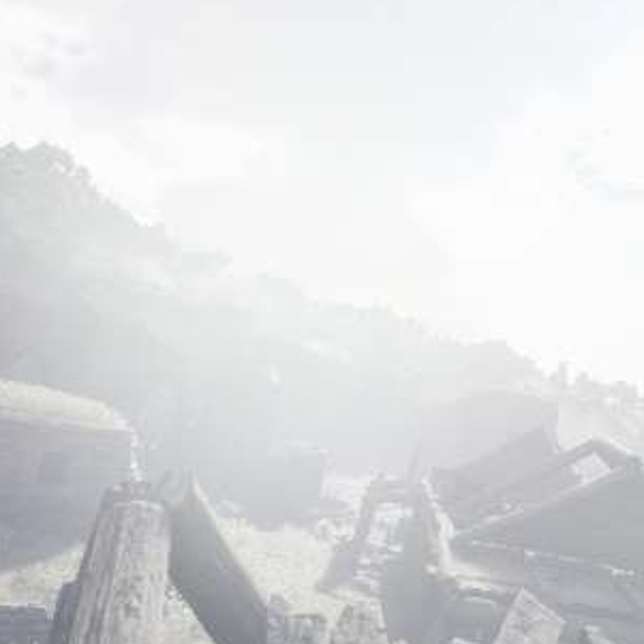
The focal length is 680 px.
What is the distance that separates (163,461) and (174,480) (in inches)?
1087

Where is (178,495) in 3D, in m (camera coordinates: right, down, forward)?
(-0.87, 1.10, 5.09)

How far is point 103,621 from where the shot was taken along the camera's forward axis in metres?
4.21

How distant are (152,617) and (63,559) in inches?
692

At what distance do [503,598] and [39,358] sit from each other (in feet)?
67.2

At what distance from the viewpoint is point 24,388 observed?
24.0 meters

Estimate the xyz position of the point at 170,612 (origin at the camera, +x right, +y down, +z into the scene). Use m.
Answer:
(-3.34, 6.87, 19.15)

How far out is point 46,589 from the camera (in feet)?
62.3

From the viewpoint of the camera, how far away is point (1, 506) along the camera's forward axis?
2181 cm

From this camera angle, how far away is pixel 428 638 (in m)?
15.7

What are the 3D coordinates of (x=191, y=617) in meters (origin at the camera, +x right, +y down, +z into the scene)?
(-2.84, 7.01, 19.14)

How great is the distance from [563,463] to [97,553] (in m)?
20.0

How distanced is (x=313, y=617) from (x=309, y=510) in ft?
98.7

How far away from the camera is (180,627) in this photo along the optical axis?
728 inches

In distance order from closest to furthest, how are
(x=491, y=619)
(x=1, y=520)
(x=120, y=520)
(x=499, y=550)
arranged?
(x=120, y=520), (x=491, y=619), (x=499, y=550), (x=1, y=520)

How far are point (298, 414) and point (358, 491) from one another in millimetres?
10960

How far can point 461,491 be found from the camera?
24731 mm

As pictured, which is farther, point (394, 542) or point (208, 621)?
point (394, 542)

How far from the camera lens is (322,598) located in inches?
861

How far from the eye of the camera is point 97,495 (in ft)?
74.3

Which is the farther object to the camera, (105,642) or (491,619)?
(491,619)

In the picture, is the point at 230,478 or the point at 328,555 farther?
the point at 230,478

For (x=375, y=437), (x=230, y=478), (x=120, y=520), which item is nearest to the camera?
(x=120, y=520)
